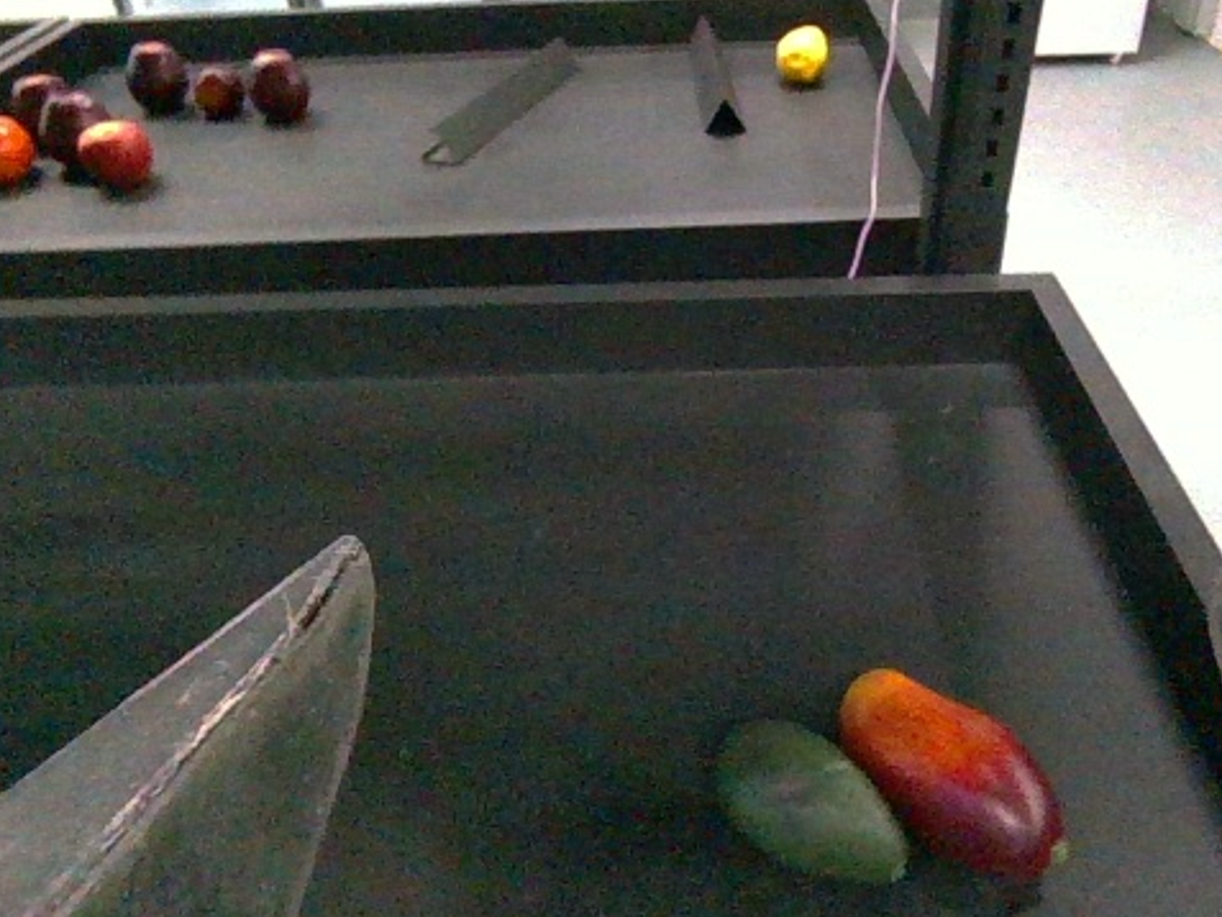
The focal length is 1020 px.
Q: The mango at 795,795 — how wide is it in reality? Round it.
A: I'd estimate 6 centimetres.
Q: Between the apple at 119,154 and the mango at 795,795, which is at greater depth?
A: I'd go with the apple.
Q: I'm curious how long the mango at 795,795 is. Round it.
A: About 10 centimetres, I think.
